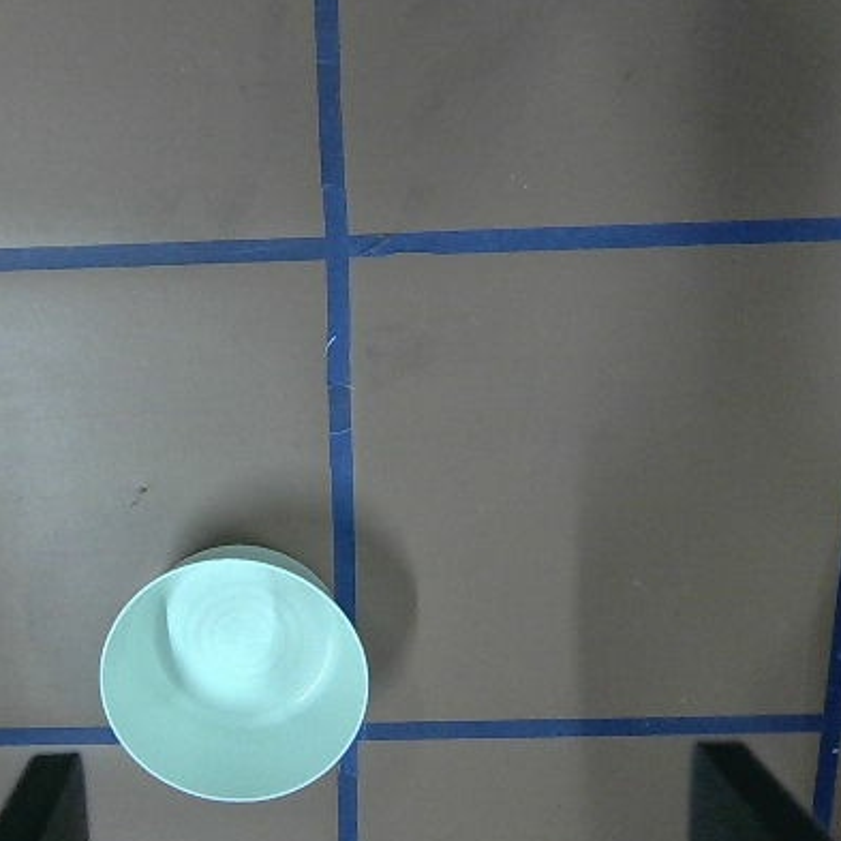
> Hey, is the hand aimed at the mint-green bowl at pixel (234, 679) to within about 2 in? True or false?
false
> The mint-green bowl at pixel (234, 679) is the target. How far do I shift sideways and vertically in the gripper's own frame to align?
left by 2.0 in, down by 4.1 in
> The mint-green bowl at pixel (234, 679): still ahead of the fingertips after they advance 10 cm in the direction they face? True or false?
true
